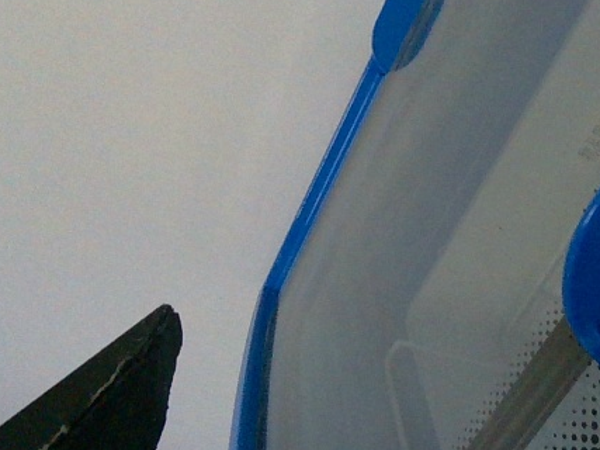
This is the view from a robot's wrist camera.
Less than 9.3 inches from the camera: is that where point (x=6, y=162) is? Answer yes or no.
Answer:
no
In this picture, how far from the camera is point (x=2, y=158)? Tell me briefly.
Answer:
20 inches.
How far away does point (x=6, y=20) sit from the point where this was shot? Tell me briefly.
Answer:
Estimated at 18 inches.
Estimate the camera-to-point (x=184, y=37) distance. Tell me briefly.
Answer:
Depth: 18 inches.
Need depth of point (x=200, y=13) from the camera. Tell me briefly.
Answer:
The camera is 17 inches from point (x=200, y=13).
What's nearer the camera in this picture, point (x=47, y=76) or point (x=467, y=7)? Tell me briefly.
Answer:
Point (x=467, y=7), by the look of it.
